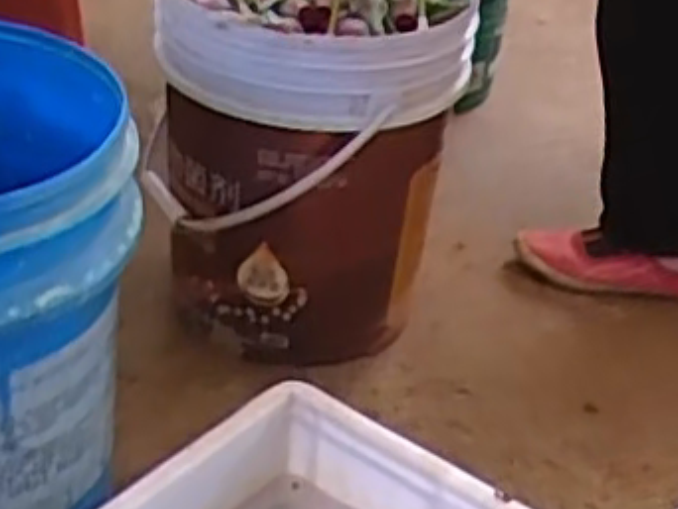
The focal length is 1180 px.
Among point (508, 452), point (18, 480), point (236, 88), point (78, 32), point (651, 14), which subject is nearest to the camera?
point (18, 480)

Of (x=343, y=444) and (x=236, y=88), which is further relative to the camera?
(x=236, y=88)

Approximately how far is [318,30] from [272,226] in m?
0.191

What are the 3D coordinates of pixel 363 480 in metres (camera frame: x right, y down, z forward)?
(0.020, 0.178, 0.926)

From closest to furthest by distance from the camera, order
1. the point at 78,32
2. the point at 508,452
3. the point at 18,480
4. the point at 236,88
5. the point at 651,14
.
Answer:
the point at 18,480
the point at 236,88
the point at 508,452
the point at 651,14
the point at 78,32

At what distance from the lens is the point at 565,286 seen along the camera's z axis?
139.2 centimetres

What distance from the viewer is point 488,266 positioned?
1446 mm

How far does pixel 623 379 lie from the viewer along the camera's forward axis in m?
1.275

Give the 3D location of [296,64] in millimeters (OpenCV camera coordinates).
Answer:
(-36, -160, 1004)

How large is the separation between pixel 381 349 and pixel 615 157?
0.384 m

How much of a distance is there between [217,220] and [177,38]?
182 millimetres

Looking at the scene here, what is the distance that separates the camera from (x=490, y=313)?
1.339 metres

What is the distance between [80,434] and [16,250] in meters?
0.209

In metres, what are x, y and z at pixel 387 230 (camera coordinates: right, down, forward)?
(0.050, -0.024, 1.211)

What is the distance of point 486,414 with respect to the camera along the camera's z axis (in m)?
1.185

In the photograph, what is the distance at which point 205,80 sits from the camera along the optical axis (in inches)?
40.83

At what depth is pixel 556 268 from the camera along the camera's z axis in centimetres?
139.1

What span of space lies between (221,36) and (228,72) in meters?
0.033

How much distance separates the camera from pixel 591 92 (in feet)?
6.488

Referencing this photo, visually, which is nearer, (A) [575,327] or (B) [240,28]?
(B) [240,28]

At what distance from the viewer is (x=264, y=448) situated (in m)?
0.943

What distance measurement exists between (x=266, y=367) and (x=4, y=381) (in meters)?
0.435

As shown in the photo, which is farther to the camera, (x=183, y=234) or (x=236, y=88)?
(x=183, y=234)
